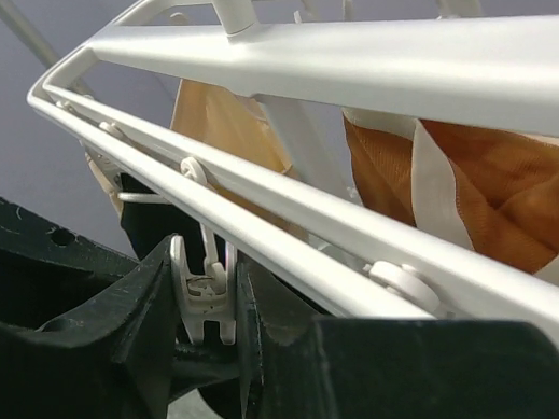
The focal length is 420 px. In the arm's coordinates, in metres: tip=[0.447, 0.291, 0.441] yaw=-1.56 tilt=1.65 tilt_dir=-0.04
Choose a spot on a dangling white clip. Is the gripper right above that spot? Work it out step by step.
Dangling white clip: at (206, 301)
Spot straight below the gripper: (207, 248)
Offset right in the picture ≈ -0.002 m
Offset up in the picture ≈ -0.019 m
Picture right, in the arm's axes = (cos(yaw), sin(yaw)) = (cos(-1.56), sin(-1.56)) = (0.011, -1.000)
Picture up, in the arm's axes = (-sin(yaw), cos(yaw)) = (1.000, 0.011)
Move = offset right × picture right + offset up × picture up = -0.002 × (0.011, -1.000) + (-0.019) × (1.000, 0.011) = (-0.019, 0.002) m
New position = tip + move = (0.447, 0.291) + (-0.019, 0.002) = (0.428, 0.293) m
Distance to move = √((-0.019)² + 0.002²) = 0.019 m
Lined up (within 0.02 m)? 0.019 < 0.02, so yes
